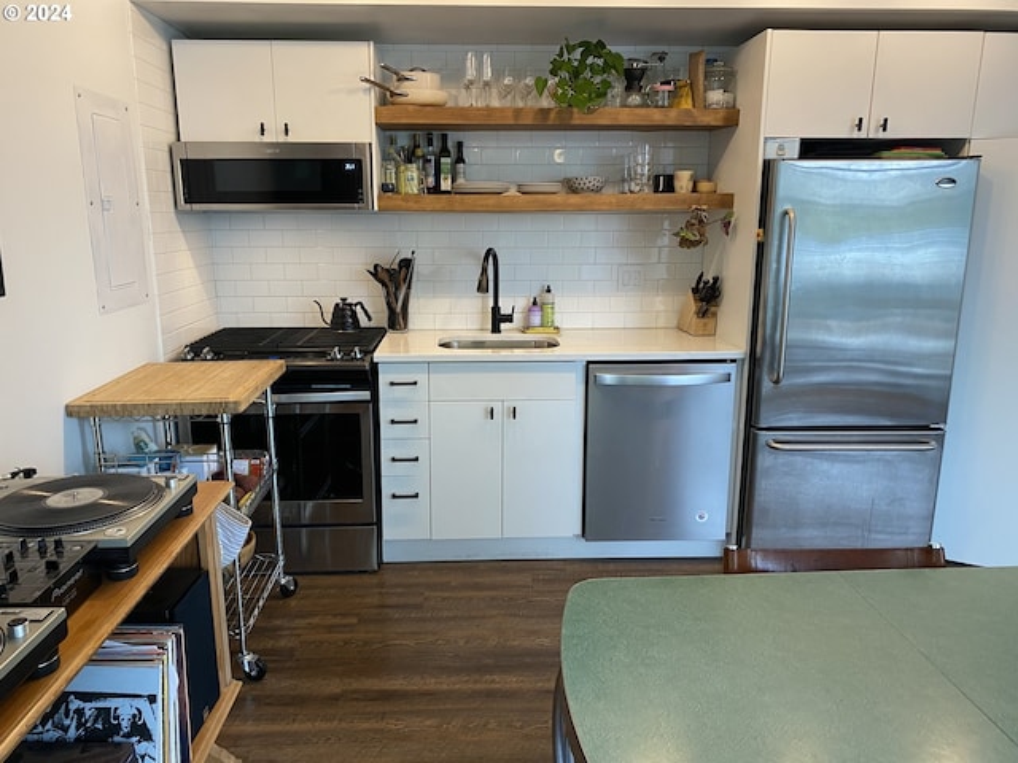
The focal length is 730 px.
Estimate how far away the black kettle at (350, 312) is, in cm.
335.4
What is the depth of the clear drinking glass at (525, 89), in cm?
319.7
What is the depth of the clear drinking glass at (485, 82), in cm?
317.5
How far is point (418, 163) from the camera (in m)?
3.246
